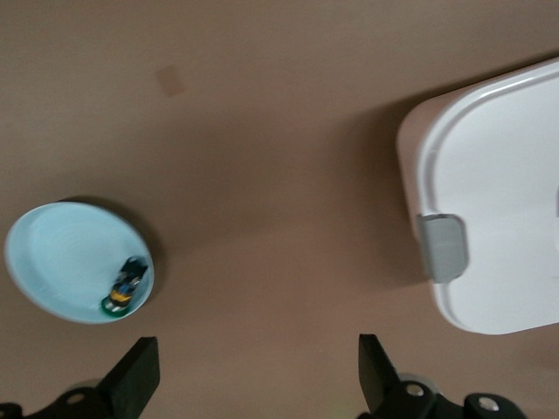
What's the range from the camera to the spot at x=365, y=209? Tell me briefly.
Depth: 17.0 in.
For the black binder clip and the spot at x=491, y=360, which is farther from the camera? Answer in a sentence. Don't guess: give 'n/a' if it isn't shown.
n/a
Find the grey clip and give the pixel. Don't guess: give 'n/a' if it isn't shown.
x=441, y=247
Where in the image can you see the blue plate? Don't guess: give 'n/a' if it isn't shown.
x=61, y=253
Estimate how far from the lens the spot at x=126, y=162 is. Tell me briefly.
16.0 in or so.
